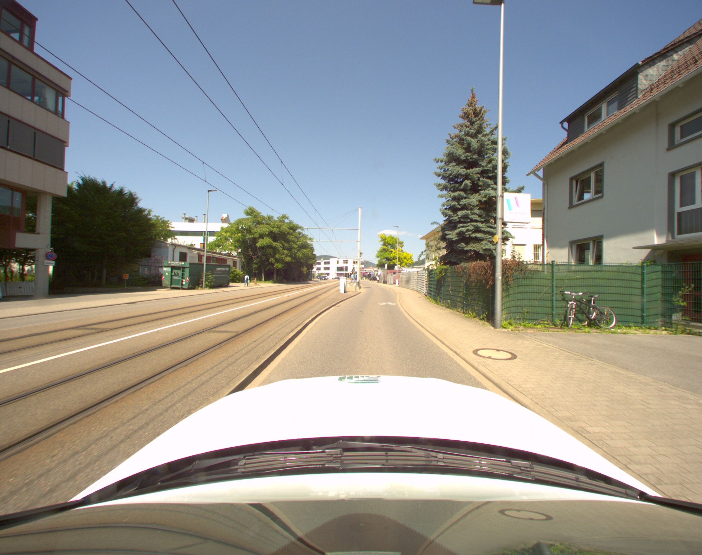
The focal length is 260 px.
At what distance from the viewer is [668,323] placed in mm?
7280

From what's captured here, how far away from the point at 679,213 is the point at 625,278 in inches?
142

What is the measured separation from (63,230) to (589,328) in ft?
106

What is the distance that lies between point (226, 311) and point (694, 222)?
1555 centimetres

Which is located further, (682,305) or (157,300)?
(157,300)

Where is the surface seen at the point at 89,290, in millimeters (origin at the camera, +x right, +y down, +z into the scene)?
(-23391, 1217, 23067)

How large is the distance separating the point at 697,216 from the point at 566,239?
14.8 feet

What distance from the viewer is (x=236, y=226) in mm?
43528

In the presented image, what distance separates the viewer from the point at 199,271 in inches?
958

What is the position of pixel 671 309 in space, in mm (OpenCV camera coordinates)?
(10171, 1078, 8474)

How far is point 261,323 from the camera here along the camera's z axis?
7.86 metres

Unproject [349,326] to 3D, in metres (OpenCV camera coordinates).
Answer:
(-0.18, 1.52, 7.96)

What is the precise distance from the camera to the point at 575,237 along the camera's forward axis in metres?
12.2

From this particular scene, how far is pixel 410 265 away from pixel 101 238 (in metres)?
61.8

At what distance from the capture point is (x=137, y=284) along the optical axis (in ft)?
78.9

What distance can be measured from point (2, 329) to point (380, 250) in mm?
68900

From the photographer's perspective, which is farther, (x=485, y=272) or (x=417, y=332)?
(x=485, y=272)

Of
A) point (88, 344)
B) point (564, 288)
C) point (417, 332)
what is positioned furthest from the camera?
point (564, 288)

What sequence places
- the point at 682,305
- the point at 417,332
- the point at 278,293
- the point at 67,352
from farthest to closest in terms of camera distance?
the point at 278,293 → the point at 682,305 → the point at 417,332 → the point at 67,352

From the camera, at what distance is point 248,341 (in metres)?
5.53

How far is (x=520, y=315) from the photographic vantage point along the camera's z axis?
7.58 m

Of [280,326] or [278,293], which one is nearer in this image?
[280,326]

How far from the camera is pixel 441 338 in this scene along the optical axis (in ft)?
20.2
